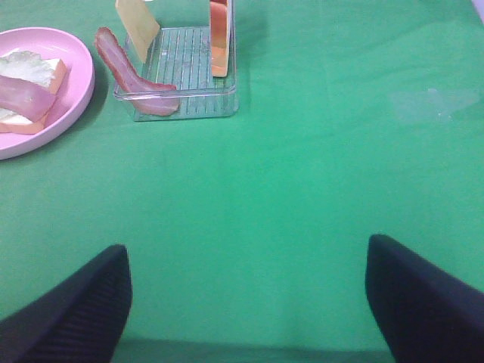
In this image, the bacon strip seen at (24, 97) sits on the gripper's left.
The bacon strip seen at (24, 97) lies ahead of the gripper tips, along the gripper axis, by 32.4 cm.
